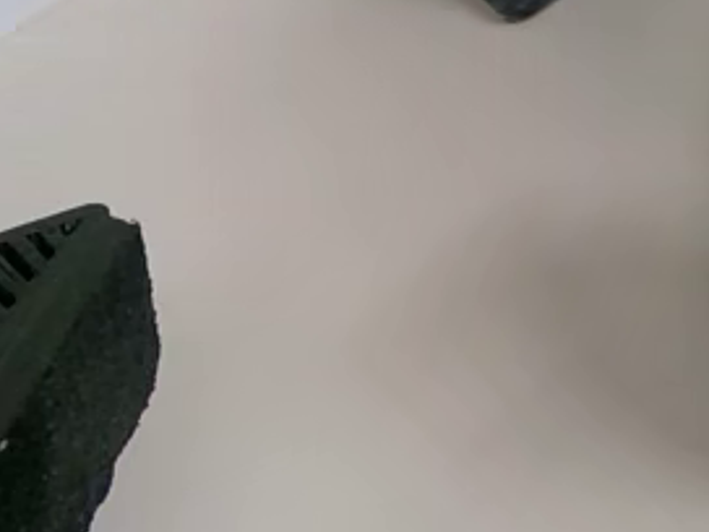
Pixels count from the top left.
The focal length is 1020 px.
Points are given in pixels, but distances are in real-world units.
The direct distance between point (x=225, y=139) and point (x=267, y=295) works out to 6.5 centimeters.
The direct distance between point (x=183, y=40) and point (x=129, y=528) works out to 18.2 centimeters.
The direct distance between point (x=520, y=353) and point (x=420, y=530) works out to 6.4 centimeters.
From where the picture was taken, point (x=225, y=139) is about 38.8 centimeters away.
